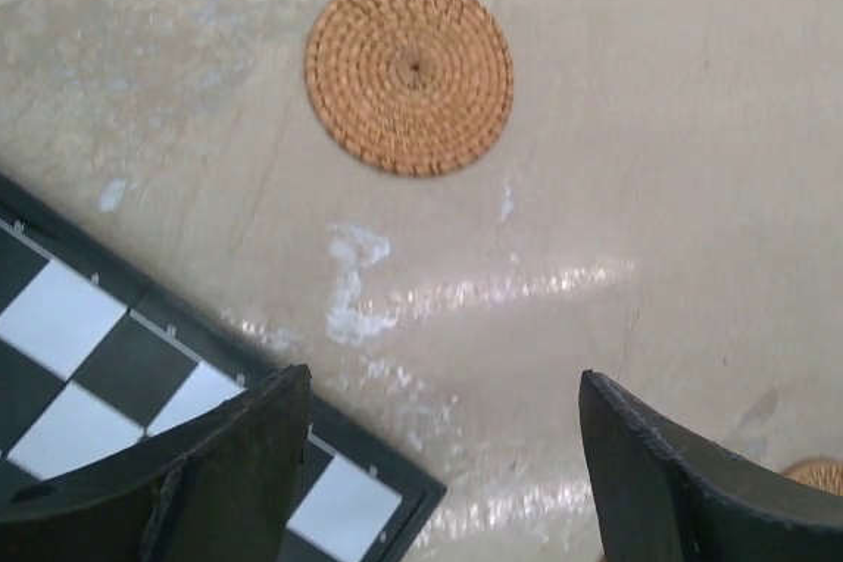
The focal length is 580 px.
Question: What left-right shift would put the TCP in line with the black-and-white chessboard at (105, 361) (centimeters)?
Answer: It comes to 14.5 centimeters left.

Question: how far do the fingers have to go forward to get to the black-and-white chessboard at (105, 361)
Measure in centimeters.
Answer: Approximately 5.5 centimeters.

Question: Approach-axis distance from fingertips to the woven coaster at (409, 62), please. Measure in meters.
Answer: Around 0.201 meters forward.

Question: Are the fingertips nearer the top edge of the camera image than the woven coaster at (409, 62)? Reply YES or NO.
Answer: NO.

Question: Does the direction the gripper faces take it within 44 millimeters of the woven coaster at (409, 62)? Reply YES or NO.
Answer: YES.

